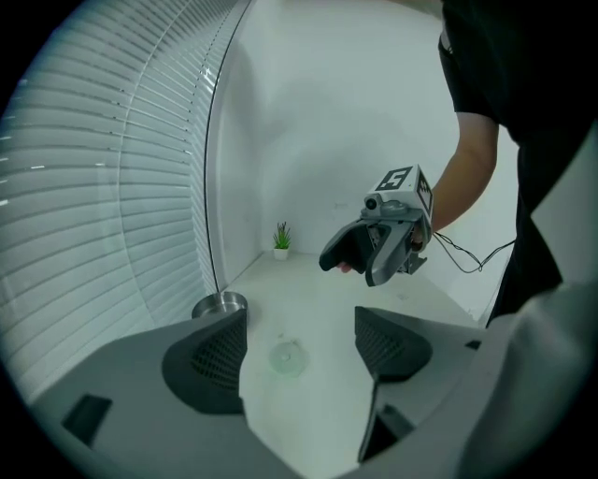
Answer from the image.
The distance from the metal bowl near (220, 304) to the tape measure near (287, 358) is 17.9 cm.
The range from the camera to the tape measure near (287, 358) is 16.6 cm.
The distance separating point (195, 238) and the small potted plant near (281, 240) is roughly 28.4 cm.
